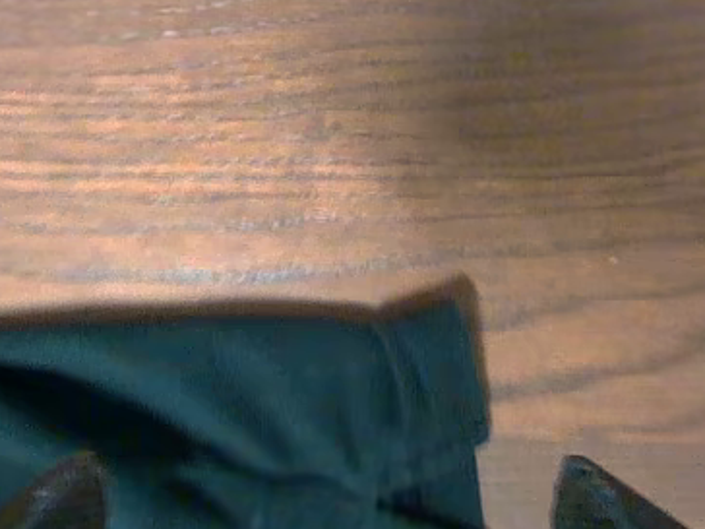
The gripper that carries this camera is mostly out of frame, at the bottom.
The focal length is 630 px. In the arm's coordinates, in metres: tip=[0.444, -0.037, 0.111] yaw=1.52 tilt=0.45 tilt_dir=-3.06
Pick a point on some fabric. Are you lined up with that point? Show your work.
Fabric: pixel (281, 431)
Where the gripper would land: (353, 382)
Offset right in the image ≈ -0.024 m
Offset up in the image ≈ -0.018 m
Image right, in the arm's axes = (cos(yaw), sin(yaw)) = (cos(1.52), sin(1.52)) = (0.051, 0.999)
Image up, in the arm's axes = (-sin(yaw), cos(yaw)) = (-0.999, 0.051)
Move = offset right × image right + offset up × image up = -0.024 × (0.051, 0.999) + (-0.018) × (-0.999, 0.051) = (0.017, -0.025) m
Target = tip + move = (0.444, -0.037) + (0.017, -0.025) = (0.461, -0.062) m
Distance to move = √(0.017² + (-0.025)²) = 0.030 m
Lined up (within 0.02 m)? 0.030 ≥ 0.02, so no
